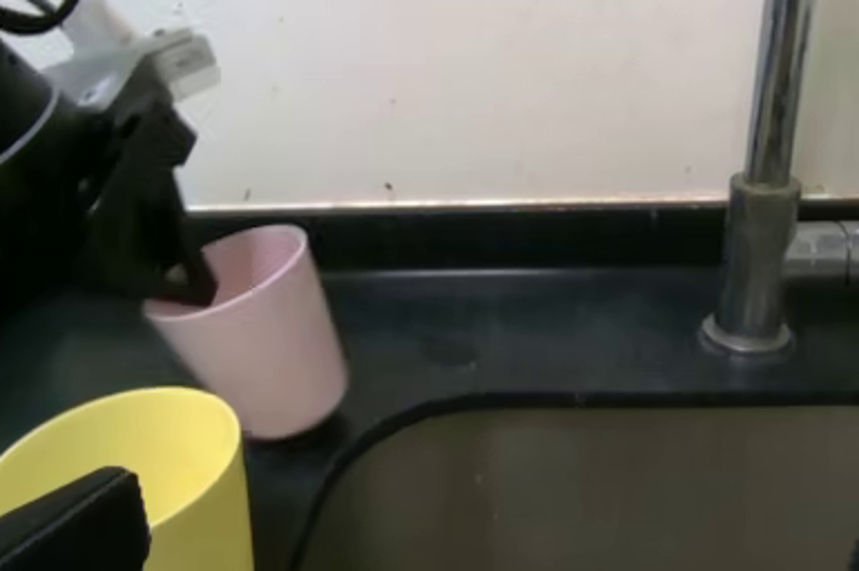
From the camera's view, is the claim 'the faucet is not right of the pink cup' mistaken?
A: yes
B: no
A: yes
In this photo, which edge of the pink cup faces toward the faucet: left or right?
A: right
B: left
A: right
